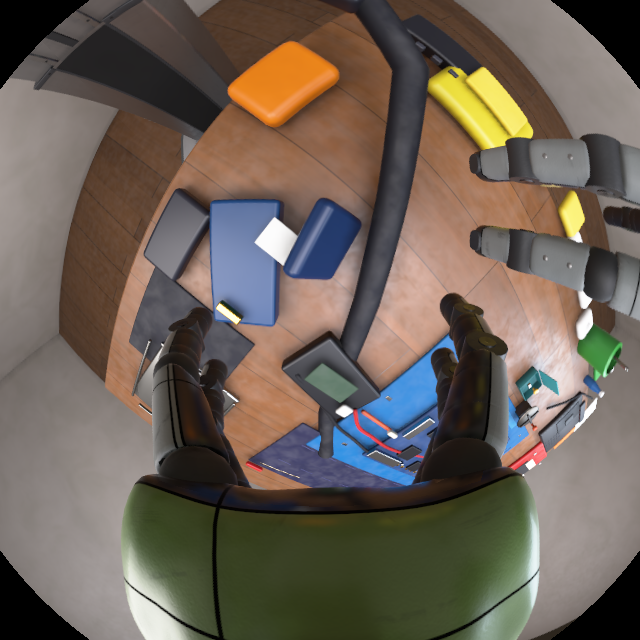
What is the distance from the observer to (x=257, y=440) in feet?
2.086

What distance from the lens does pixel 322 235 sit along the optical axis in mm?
295

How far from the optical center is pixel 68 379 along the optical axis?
4.282 feet

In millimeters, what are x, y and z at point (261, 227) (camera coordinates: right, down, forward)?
(-91, -143, 342)

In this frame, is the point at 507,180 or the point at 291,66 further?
the point at 291,66

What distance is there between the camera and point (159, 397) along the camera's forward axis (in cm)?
5.6

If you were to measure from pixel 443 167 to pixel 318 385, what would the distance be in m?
0.486

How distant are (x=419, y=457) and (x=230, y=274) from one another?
0.747m

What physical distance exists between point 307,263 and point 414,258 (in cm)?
21.7

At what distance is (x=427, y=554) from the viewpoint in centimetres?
1.7

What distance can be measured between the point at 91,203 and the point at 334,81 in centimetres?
182.0

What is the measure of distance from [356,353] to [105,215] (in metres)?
1.770

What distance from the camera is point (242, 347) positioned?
484mm

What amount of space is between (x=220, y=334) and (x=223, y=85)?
2.078 ft

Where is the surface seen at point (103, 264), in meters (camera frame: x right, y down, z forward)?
(-1.534, -0.393, 1.155)

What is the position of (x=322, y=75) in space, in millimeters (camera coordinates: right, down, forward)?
(4, -382, 230)

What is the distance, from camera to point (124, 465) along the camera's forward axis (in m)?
1.293

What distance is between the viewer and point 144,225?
1066 millimetres

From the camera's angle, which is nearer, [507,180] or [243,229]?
[507,180]

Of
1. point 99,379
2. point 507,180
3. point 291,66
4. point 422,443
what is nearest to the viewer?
point 507,180

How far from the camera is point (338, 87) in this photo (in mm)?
272

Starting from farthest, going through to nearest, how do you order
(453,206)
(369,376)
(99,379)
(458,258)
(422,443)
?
(99,379), (422,443), (369,376), (458,258), (453,206)
